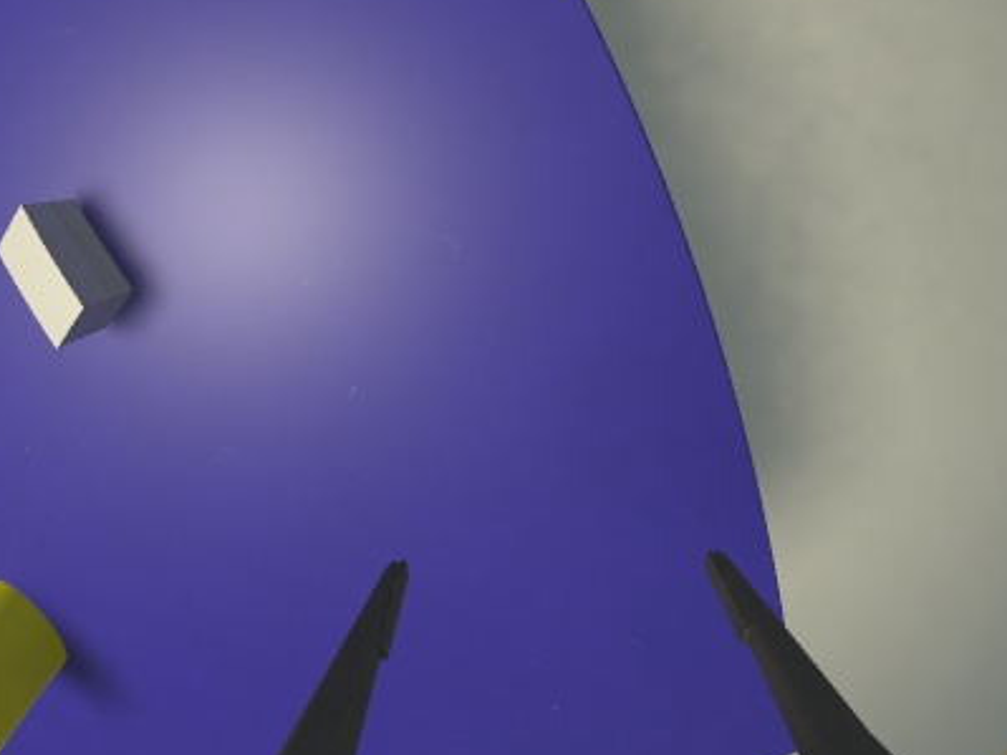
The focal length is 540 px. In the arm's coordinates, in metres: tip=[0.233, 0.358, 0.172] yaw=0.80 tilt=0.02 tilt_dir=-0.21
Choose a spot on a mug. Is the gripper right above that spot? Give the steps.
Mug: at (8, 652)
Where the gripper would land: (537, 408)
Error right in the image ≈ -0.363 m
Error up in the image ≈ -0.176 m
Image right, in the arm's axes = (cos(yaw), sin(yaw)) = (cos(0.80), sin(0.80)) = (0.697, 0.717)
Image up, in the arm's axes = (-sin(yaw), cos(yaw)) = (-0.717, 0.697)
Move = error right × image right + error up × image up = -0.363 × (0.697, 0.717) + (-0.176) × (-0.717, 0.697) = (-0.127, -0.383) m
New position = tip + move = (0.233, 0.358) + (-0.127, -0.383) = (0.106, -0.025) m
Length of the move = √((-0.127)² + (-0.383)²) = 0.404 m
Lined up (within 0.02 m)? 0.404 ≥ 0.02, so no
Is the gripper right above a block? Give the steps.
Block: at (64, 271)
Where the gripper would land: (537, 408)
Error right in the image ≈ -0.184 m
Error up in the image ≈ 0.069 m
Image right, in the arm's axes = (cos(yaw), sin(yaw)) = (cos(0.80), sin(0.80)) = (0.697, 0.717)
Image up, in the arm's axes = (-sin(yaw), cos(yaw)) = (-0.717, 0.697)
Move = error right × image right + error up × image up = -0.184 × (0.697, 0.717) + 0.069 × (-0.717, 0.697) = (-0.178, -0.084) m
New position = tip + move = (0.233, 0.358) + (-0.178, -0.084) = (0.055, 0.274) m
Length of the move = √((-0.178)² + (-0.084)²) = 0.197 m
Lined up (within 0.02 m)? 0.197 ≥ 0.02, so no
